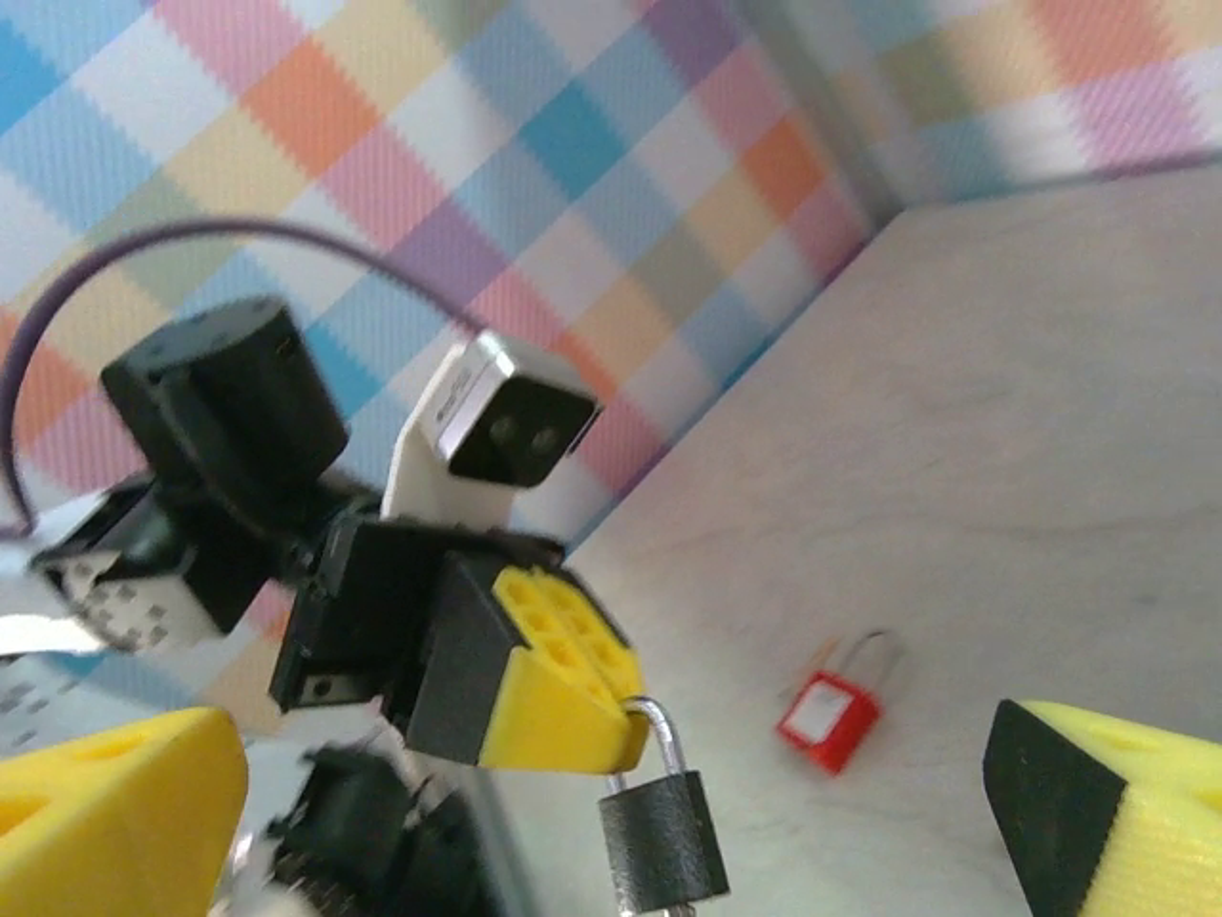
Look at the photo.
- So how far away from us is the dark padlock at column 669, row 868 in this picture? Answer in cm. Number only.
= 17.9
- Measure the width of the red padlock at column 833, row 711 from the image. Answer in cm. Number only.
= 4.0
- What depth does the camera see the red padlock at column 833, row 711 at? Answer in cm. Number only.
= 40.5
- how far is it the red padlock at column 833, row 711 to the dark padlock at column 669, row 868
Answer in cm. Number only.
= 25.4
